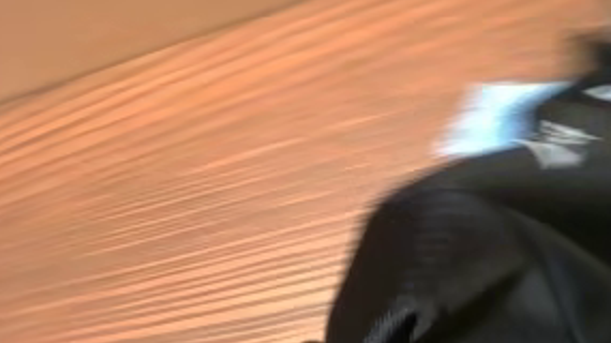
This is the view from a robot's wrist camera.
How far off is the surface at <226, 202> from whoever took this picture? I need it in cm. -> 35.8
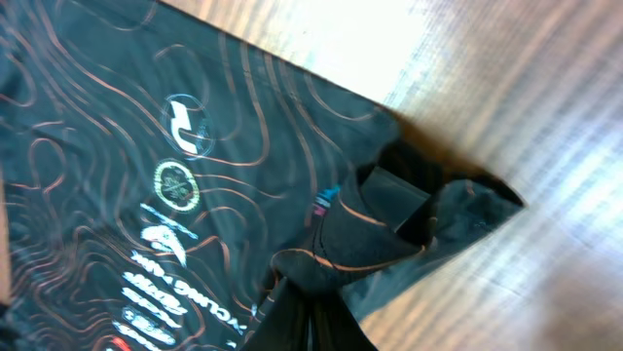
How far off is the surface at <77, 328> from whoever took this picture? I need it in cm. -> 38.1
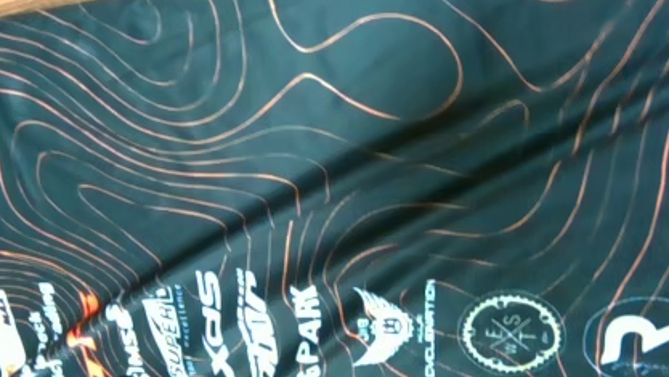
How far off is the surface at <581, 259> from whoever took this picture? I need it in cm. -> 23.1
